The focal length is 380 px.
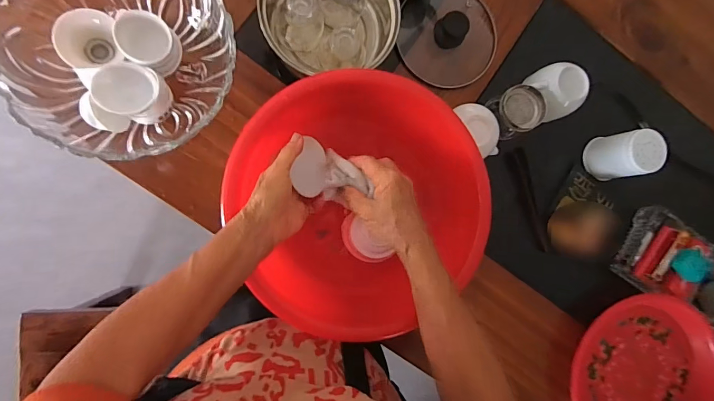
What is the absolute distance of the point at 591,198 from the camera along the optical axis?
582 mm

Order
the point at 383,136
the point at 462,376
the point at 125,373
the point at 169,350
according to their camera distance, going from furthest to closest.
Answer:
the point at 383,136
the point at 462,376
the point at 169,350
the point at 125,373

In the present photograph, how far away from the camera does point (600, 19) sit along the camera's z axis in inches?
23.76

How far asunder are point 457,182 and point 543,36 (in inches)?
11.46

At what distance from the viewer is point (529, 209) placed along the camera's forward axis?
564mm

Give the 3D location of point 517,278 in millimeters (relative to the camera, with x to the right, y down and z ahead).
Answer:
(235, 115, 553)

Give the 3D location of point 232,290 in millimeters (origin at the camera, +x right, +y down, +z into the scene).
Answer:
(-119, 86, 357)

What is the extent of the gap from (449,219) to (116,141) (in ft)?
1.308

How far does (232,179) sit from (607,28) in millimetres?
616

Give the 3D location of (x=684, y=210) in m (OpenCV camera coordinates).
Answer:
(0.590, 0.018, 0.687)

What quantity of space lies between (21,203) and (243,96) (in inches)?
41.57

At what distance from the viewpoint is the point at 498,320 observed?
1.814ft

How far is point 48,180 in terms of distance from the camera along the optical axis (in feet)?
3.667

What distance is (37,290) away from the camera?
112.7 centimetres

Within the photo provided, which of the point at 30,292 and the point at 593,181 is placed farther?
the point at 30,292

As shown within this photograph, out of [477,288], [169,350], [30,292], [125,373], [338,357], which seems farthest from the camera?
[30,292]

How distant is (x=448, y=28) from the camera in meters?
0.516

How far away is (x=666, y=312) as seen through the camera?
1.876 feet

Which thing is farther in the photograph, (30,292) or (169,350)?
(30,292)

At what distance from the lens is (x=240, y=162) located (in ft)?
1.350

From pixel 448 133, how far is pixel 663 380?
53.0 cm

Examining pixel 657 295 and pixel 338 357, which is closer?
pixel 338 357

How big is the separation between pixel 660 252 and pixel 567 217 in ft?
0.491
